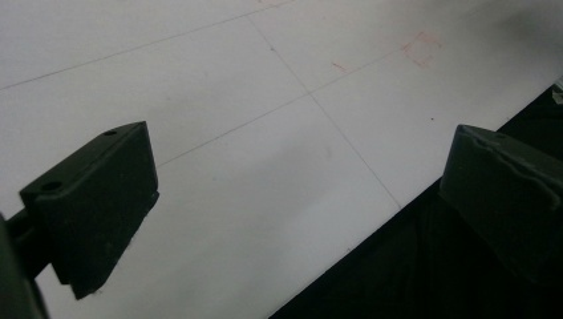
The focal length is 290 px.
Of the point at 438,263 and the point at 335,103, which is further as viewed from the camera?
the point at 335,103

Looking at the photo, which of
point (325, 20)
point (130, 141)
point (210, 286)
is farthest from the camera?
point (325, 20)

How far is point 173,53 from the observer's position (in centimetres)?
21.3

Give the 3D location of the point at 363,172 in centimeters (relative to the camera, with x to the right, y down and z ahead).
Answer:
(5.7, 0.9, 20.3)

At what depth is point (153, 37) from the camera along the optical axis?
0.22 m

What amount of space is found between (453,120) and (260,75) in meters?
0.17

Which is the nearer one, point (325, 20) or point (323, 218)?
point (323, 218)

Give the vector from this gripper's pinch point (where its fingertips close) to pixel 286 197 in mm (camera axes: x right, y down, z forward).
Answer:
(-2, 29, 76)

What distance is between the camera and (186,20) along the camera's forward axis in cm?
23.0

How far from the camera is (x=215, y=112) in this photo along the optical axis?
20.0 centimetres

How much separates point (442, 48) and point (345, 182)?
189 millimetres

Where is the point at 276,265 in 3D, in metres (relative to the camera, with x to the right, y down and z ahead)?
(-0.003, 0.060, 0.165)

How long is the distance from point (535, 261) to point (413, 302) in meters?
0.13

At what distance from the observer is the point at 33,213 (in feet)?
0.18

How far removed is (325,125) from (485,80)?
7.13 inches

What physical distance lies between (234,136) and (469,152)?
0.14 m

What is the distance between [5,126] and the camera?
0.17 m

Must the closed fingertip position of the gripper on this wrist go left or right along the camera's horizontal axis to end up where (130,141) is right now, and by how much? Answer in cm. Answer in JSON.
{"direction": "left", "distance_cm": 4.4}

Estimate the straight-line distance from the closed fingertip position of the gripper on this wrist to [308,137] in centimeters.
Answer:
10.0

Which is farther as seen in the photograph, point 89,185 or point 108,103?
point 108,103

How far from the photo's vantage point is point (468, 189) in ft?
0.26

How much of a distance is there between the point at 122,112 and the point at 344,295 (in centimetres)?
17.9

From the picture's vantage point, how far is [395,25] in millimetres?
281

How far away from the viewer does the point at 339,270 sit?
0.568ft

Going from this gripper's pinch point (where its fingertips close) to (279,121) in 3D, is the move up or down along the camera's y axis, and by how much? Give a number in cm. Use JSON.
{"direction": "up", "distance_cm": 2.3}

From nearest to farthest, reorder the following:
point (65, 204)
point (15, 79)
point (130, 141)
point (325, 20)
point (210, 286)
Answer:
1. point (65, 204)
2. point (130, 141)
3. point (210, 286)
4. point (15, 79)
5. point (325, 20)

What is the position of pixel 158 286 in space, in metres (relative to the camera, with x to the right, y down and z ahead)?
(-0.064, 0.066, 0.149)
